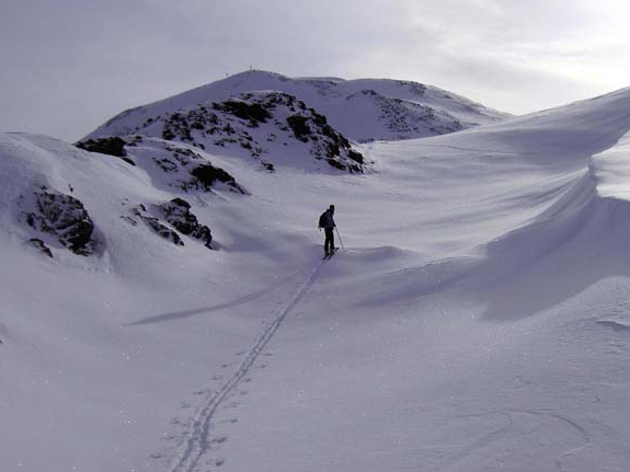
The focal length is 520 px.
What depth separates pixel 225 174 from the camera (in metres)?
23.6

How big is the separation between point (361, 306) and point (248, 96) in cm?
2750

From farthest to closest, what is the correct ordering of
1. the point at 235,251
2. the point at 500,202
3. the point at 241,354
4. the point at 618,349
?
the point at 500,202 → the point at 235,251 → the point at 241,354 → the point at 618,349

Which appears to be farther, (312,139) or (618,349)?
(312,139)

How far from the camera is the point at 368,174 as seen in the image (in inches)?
1253

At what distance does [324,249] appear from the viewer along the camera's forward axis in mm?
17075

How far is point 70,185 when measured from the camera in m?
15.3

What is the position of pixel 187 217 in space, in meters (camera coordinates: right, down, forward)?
(-4.26, -0.63, 17.61)

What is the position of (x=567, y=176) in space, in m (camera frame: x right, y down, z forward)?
(12.28, -2.88, 25.53)

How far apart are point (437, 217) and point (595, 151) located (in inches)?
769

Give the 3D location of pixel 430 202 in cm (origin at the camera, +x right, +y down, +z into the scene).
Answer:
(592, -175, 2695)

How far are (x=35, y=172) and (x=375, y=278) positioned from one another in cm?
963

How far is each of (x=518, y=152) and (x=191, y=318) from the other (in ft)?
109

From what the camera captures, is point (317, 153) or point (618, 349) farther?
point (317, 153)

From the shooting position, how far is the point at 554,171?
3214 cm

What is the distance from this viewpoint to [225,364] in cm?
956

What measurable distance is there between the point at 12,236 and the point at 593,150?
35.9 m

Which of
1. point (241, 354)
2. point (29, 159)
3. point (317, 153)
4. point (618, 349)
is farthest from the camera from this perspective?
point (317, 153)

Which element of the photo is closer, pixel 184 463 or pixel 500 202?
pixel 184 463

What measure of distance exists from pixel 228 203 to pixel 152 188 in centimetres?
319

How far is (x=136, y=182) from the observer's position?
19.4 m

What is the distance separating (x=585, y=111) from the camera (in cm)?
4729

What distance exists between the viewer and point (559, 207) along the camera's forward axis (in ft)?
47.2
